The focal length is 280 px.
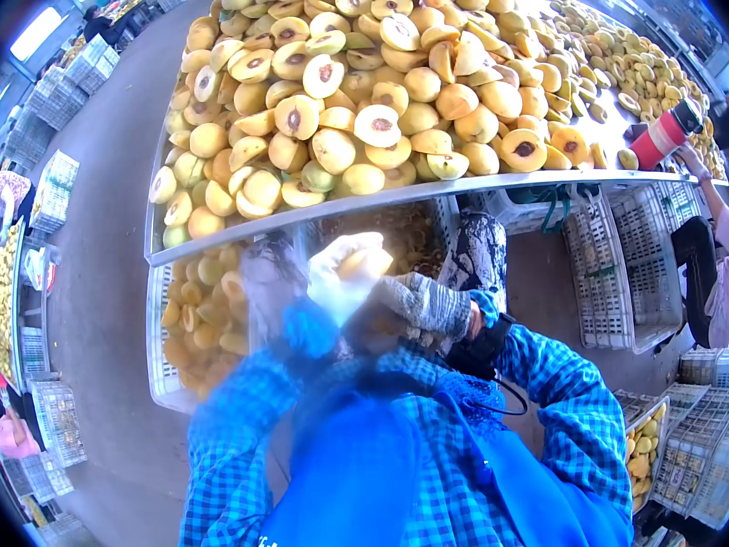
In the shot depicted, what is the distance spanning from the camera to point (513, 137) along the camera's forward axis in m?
0.387

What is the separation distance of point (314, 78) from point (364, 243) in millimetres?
275

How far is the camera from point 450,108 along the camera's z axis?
0.368 m

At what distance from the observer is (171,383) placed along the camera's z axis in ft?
2.292

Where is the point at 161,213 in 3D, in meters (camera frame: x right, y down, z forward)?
(-0.458, -0.136, 0.497)

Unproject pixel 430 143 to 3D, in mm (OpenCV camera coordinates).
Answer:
(101, -202, 391)

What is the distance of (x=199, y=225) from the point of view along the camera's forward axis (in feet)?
1.405

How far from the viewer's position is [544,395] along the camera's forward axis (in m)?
0.268

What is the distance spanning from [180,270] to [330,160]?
2.222 feet

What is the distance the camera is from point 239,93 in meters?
0.389

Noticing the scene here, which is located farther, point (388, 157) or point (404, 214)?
point (404, 214)

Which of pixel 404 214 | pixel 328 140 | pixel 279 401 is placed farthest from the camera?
pixel 404 214

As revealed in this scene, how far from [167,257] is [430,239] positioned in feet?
2.127

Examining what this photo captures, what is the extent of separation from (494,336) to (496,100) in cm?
36.5

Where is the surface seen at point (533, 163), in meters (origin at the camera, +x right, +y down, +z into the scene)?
(0.284, -0.188, 0.385)

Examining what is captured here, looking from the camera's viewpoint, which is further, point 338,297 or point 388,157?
point 388,157

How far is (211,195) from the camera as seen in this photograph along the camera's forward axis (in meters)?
0.418

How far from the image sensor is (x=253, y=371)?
0.985 feet

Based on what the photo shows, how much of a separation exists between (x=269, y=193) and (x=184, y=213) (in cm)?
17.8

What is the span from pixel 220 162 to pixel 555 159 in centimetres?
62.0

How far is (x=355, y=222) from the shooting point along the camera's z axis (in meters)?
0.852

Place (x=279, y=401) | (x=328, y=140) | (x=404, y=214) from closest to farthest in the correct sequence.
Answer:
(x=279, y=401) → (x=328, y=140) → (x=404, y=214)

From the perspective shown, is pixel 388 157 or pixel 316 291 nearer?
pixel 316 291
